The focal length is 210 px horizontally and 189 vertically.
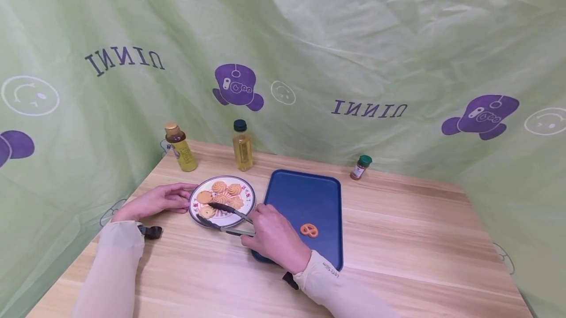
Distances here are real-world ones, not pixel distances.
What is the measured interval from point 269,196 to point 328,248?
8.61 inches

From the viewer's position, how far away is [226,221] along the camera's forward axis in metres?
0.541

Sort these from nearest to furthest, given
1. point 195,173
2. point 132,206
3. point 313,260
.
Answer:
point 313,260 → point 132,206 → point 195,173

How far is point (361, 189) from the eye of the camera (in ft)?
2.125

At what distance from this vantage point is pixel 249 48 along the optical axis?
1.437ft

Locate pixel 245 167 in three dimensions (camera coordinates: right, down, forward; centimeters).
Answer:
(-12.2, 2.9, 66.0)

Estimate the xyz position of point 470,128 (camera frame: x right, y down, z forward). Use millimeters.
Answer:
(487, -89, 537)

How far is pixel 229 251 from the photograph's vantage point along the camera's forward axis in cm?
49.6

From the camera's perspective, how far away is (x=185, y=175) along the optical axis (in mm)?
659

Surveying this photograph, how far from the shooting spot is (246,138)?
594 mm

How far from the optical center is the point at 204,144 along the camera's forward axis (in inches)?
29.51

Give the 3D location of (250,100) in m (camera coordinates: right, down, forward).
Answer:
(-0.089, -0.173, 0.550)

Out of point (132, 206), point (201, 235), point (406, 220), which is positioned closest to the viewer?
point (132, 206)

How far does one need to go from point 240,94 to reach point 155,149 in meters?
0.407

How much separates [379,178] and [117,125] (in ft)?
2.552

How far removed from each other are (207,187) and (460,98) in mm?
699

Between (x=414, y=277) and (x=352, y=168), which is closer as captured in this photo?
(x=414, y=277)

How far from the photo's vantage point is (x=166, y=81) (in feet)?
1.850

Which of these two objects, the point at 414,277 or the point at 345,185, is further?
the point at 345,185

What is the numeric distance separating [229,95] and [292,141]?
0.796 feet

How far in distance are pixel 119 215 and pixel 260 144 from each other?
0.425 m

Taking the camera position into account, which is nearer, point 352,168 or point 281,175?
point 281,175

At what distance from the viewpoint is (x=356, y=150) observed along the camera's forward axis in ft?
2.130
